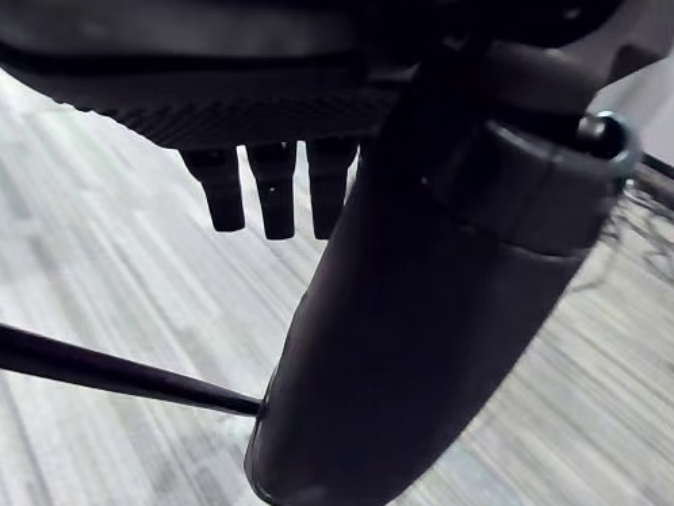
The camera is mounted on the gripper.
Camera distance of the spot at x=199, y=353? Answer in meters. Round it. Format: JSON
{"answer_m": 0.71}

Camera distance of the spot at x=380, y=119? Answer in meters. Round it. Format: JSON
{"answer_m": 0.07}

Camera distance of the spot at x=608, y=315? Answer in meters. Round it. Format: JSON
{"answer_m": 1.17}

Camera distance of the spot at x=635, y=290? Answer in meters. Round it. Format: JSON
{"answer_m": 1.31}

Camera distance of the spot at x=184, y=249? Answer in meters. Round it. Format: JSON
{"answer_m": 0.87}

